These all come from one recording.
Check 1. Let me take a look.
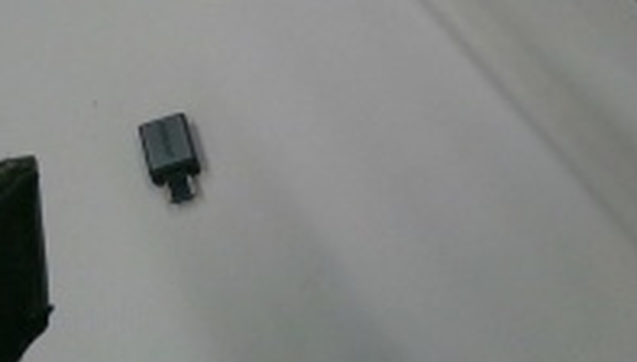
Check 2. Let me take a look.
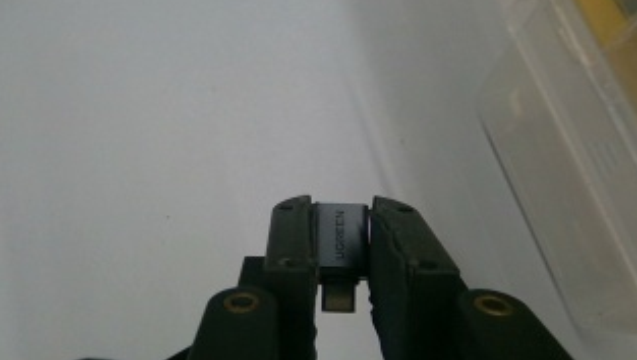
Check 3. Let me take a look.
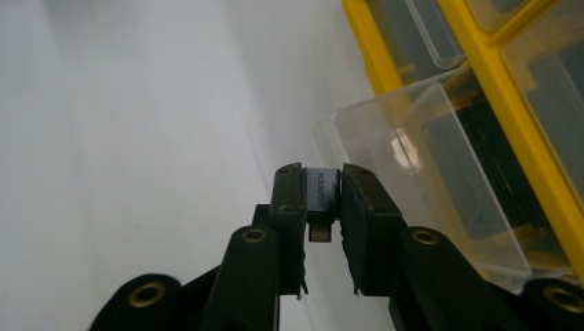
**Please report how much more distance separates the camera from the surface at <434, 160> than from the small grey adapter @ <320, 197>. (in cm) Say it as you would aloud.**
fourteen centimetres

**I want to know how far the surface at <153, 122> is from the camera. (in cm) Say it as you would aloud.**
twenty-seven centimetres

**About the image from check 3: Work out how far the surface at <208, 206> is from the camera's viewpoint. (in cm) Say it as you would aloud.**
twenty-five centimetres

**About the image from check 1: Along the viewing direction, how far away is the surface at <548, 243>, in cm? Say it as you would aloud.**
twenty centimetres

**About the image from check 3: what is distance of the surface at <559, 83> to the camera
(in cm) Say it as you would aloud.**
fourteen centimetres

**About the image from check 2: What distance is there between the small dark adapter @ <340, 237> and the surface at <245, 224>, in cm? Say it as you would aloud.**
fourteen centimetres

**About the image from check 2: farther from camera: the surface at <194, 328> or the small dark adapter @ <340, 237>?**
the surface at <194, 328>

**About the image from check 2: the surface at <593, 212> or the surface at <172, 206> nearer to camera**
the surface at <593, 212>

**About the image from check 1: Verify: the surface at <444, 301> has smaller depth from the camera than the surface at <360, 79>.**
yes

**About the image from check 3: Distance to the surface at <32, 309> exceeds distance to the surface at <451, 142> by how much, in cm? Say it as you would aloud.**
five centimetres

